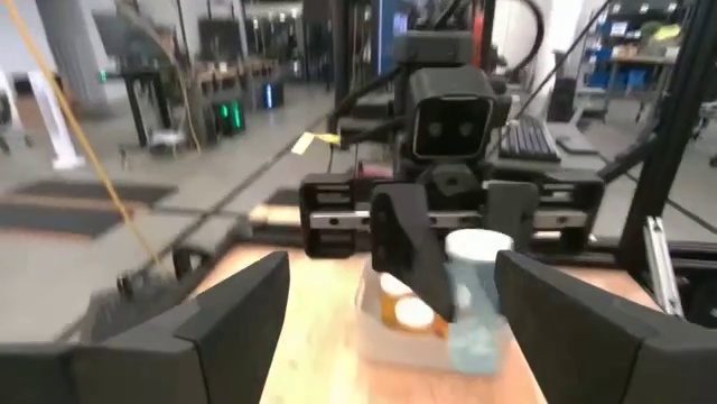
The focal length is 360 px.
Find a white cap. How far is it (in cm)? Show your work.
Position in the image: (474, 245)
Edge pixels: (445, 245), (512, 245)
Size in pixels = 512 − 445 = 67 px
Real size ≈ 3.1 cm
Depth = focal length × real size / size in pixels = 360 × 3.1 / 67 = 16.7 cm
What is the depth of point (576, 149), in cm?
105.0
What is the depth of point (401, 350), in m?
0.43
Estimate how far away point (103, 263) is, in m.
2.18
